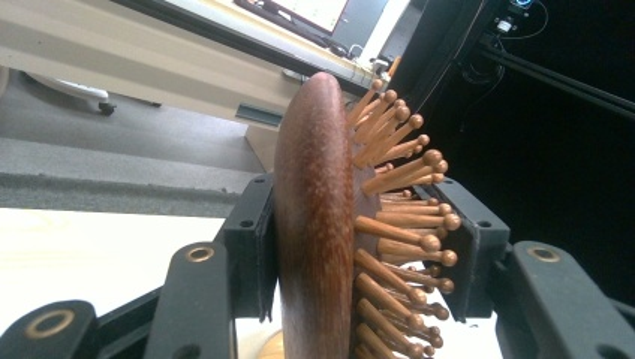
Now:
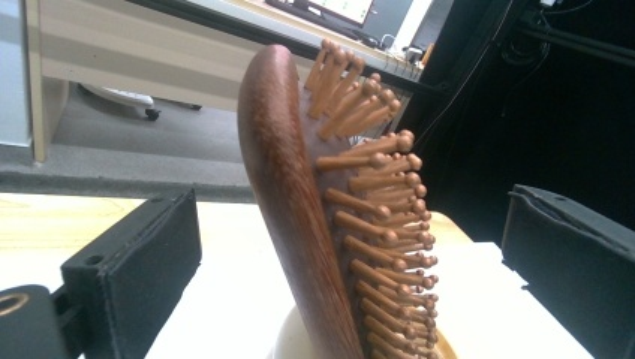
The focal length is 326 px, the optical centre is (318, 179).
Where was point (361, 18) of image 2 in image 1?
[331, 26]
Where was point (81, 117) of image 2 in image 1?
[22, 107]
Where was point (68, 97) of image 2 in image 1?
[7, 85]
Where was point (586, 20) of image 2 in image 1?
[536, 48]
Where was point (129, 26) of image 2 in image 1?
[82, 13]
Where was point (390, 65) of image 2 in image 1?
[357, 75]
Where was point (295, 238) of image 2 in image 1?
moved
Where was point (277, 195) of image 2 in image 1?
moved
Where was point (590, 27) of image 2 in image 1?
[539, 55]
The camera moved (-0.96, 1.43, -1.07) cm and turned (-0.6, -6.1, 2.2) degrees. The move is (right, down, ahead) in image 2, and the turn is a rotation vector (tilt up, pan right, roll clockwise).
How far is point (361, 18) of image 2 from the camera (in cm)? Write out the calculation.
Match in image 1: (331, 26)
Lens distortion: small
Without the rotation = (331, 26) rotated by (0.6, 6.1, -2.2) degrees = (360, 19)
Disparity in x = 360 - 361 = -1 px, too small to triangulate
Depth: about 161.4 cm
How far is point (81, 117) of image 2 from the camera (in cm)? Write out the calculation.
Match in image 1: (22, 107)
Lens distortion: small
Without the rotation = (22, 107) rotated by (0.6, 6.1, -2.2) degrees = (77, 119)
Disparity in x = 77 - 81 = -4 px, too small to triangulate
Depth: about 147.5 cm
